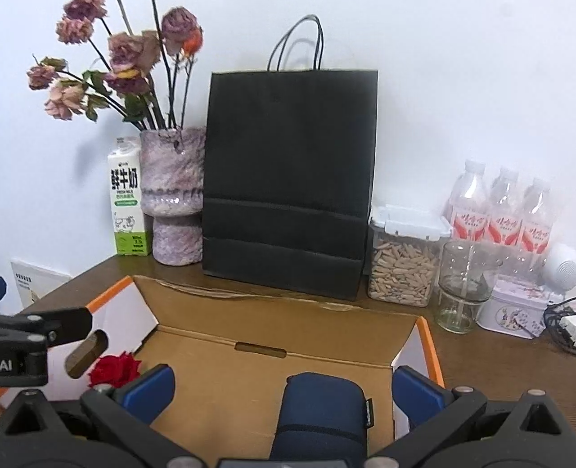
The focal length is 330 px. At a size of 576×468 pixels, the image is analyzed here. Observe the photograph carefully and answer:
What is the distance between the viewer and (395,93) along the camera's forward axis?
0.489m

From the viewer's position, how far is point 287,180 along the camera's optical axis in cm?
46.9

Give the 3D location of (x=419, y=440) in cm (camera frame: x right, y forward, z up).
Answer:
(2.9, 5.9, -4.4)

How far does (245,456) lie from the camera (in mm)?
221

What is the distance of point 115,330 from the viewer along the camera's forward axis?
0.313m

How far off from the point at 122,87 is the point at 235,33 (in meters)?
0.239

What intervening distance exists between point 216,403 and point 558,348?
1.570ft

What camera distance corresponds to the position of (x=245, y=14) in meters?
0.514

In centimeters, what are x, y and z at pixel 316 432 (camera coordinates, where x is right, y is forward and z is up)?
(2.0, 20.4, -13.7)

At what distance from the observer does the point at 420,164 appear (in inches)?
20.02

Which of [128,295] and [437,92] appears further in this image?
[437,92]

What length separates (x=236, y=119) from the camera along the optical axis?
0.469 meters

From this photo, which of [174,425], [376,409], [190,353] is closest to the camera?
[174,425]

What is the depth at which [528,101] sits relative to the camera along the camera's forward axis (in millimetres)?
415

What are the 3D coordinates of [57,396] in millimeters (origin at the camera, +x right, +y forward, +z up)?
(-202, 214, -132)

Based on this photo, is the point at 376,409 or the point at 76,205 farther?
the point at 76,205

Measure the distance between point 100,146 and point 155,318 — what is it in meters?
0.533

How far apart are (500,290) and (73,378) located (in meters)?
0.522

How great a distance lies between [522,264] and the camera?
439 millimetres

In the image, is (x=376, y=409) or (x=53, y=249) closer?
(x=376, y=409)

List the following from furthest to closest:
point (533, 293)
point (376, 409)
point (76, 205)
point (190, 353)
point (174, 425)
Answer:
point (76, 205), point (533, 293), point (190, 353), point (376, 409), point (174, 425)

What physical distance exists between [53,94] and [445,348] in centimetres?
68.4

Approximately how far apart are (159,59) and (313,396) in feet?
1.565
